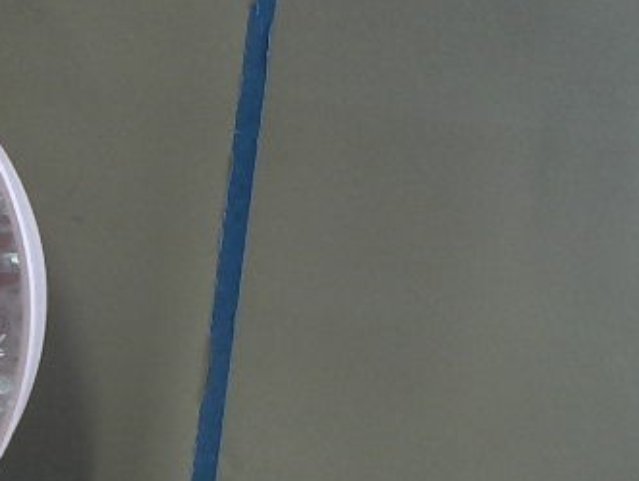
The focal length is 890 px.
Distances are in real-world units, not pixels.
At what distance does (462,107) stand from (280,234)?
8.8cm

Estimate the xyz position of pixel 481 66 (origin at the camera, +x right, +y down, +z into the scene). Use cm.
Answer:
(6.4, -6.9, 35.7)

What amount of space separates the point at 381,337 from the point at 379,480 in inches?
2.31

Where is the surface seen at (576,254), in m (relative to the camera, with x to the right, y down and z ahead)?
(0.103, 0.005, 0.359)

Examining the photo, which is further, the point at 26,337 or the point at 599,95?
the point at 599,95

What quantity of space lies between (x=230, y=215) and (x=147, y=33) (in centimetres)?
7.9

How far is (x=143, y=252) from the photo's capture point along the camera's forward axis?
1.180ft

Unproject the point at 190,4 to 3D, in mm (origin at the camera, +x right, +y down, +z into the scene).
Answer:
(-51, -93, 357)

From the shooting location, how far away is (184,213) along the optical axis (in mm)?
359

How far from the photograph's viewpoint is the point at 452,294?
0.360m

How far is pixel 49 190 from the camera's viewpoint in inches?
14.13

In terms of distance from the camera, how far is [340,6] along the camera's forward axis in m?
0.357

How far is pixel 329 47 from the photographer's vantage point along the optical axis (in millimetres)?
357

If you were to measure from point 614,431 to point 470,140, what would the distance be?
0.434 ft

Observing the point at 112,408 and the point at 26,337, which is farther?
the point at 112,408

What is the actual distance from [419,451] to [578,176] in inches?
5.03

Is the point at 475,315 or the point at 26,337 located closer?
the point at 26,337

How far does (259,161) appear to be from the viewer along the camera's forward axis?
0.359 m

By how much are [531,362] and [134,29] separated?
208mm

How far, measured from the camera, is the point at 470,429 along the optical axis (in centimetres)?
36.1

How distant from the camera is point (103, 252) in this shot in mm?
360
